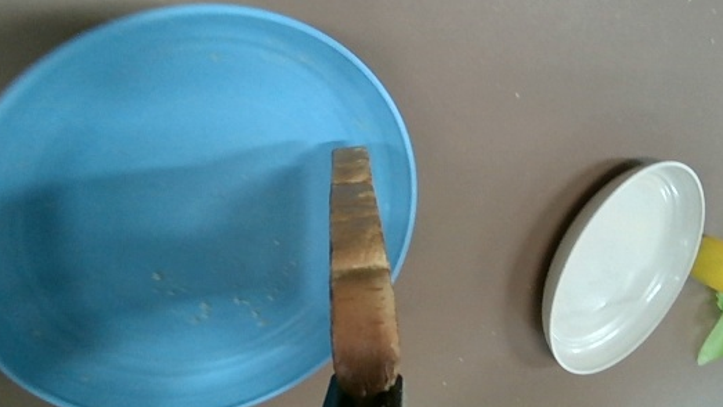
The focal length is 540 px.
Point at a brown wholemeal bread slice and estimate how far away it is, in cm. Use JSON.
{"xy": [364, 314], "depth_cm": 13.2}
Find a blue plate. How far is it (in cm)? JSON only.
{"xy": [140, 190], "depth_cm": 22.6}
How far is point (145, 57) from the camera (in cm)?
20.9
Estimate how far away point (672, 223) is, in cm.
48.1
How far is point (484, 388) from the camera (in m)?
0.44
